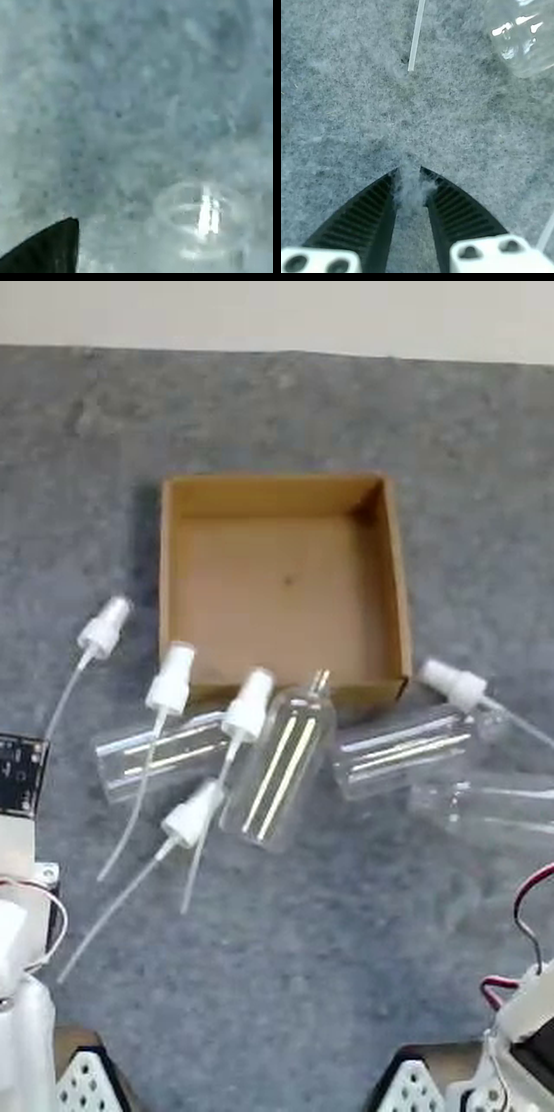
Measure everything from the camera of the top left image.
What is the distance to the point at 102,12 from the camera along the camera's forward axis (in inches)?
4.14

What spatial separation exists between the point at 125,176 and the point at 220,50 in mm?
35

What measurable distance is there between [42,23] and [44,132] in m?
0.024

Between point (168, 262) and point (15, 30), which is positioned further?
point (168, 262)

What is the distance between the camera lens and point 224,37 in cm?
10.8

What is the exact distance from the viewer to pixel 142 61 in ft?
0.360

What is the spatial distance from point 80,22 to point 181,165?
0.039 meters

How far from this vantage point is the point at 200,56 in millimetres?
109

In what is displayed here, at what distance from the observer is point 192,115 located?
0.378 feet

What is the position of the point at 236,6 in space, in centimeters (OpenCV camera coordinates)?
(1.9, -2.5, 10.5)

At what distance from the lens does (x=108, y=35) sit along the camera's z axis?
107mm

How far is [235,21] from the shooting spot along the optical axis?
10.6 cm

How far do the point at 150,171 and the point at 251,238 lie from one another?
0.031 m

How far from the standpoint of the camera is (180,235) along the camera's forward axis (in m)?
0.129

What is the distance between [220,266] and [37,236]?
0.154ft

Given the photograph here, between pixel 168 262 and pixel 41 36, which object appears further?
pixel 168 262

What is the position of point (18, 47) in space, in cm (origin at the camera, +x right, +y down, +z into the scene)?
(-2.4, -1.8, 10.8)

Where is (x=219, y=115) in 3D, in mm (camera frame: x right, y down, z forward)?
(18, -4, 115)

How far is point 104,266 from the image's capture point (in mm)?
133
